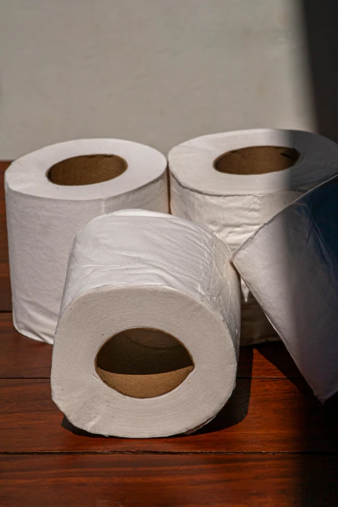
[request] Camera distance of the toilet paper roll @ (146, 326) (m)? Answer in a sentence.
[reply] Measured from the camera, the toilet paper roll @ (146, 326) is 0.439 m away.
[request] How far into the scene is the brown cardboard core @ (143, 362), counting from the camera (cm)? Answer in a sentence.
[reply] The brown cardboard core @ (143, 362) appears at a camera distance of 49.1 cm.
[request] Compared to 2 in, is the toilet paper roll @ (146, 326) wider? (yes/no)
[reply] yes
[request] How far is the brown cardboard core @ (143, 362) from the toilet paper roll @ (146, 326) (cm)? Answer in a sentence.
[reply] The estimated distance from the toilet paper roll @ (146, 326) to the brown cardboard core @ (143, 362) is 5.7 cm.
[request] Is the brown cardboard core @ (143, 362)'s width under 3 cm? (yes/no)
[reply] no
